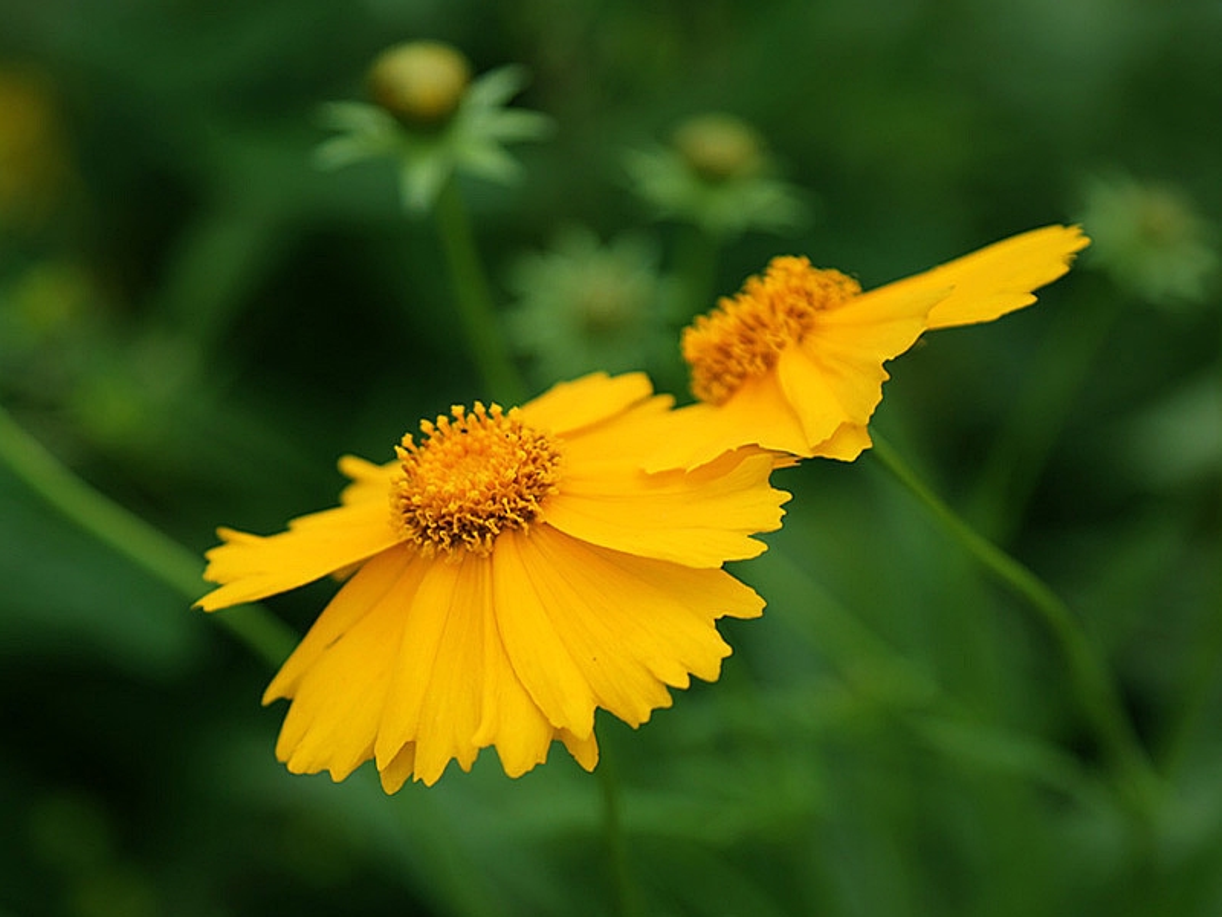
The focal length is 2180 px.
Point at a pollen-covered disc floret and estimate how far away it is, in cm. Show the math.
Location: (759, 324)
Opposite edges: (692, 376), (837, 271)
Size in the image = √((837 - 692)² + (376 - 271)²) = 179 px
Actual size ≈ 1.5 cm
Distance = focal length · actual size / size in the image = 2180 · 1.5 / 179 = 18.3 cm
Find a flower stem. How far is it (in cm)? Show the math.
Location: (1057, 627)
Opposite edges: (871, 431), (1155, 783)
Size in the image = √((1155 - 871)² + (783 - 431)²) = 452 px
Actual size ≈ 3.8 cm
Distance = focal length · actual size / size in the image = 2180 · 3.8 / 452 = 18.3 cm
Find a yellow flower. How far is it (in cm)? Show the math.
Location: (506, 584)
Opposite edges: (268, 690), (781, 492)
Size in the image = √((781 - 268)² + (690 - 492)²) = 550 px
Actual size ≈ 4.3 cm
Distance = focal length · actual size / size in the image = 2180 · 4.3 / 550 = 17.0 cm
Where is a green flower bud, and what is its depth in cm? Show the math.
Location: (419, 81)
Opposite edges: (368, 84), (469, 78)
Size in the image = √((469 - 368)² + (84 - 78)²) = 101 px
Actual size ≈ 1.0 cm
Distance = focal length · actual size / size in the image = 2180 · 1.0 / 101 = 21.6 cm
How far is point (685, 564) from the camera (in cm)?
16.3
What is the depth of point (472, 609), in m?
0.17
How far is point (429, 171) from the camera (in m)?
0.22
